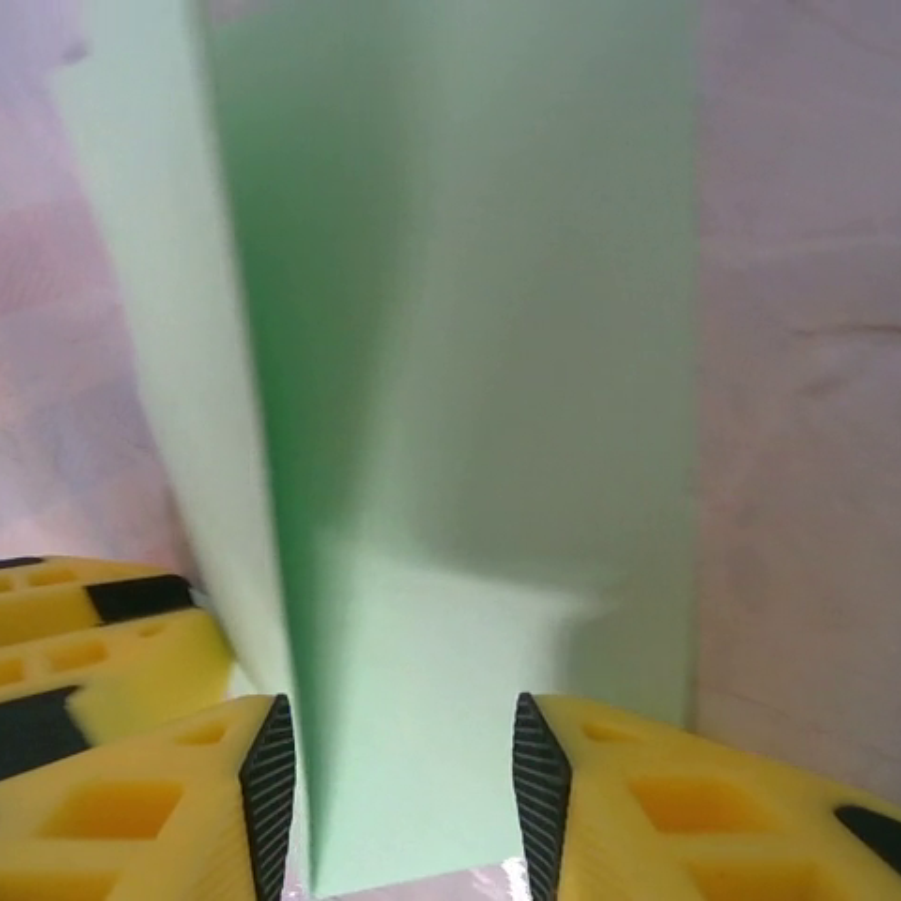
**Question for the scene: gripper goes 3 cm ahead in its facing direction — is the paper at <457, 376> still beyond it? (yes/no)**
No

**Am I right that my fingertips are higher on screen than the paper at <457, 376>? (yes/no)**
No

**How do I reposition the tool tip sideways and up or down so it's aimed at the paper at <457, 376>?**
0.6 cm right / 4.2 cm up

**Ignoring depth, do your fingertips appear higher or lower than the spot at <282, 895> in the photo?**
Higher

